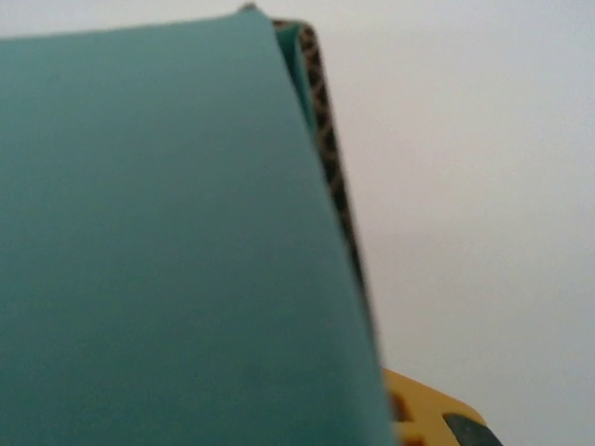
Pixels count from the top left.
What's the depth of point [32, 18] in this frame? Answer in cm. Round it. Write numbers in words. fifteen centimetres
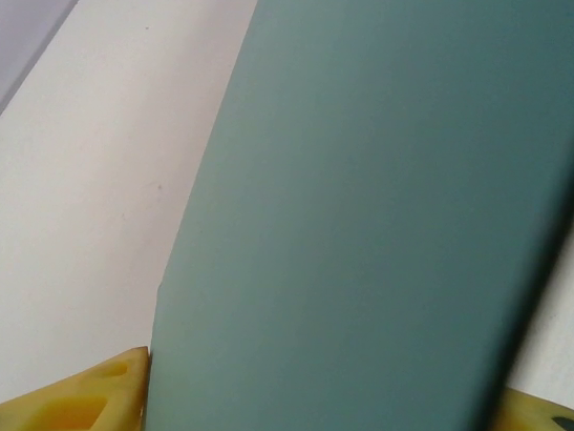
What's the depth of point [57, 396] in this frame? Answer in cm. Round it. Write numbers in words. seven centimetres
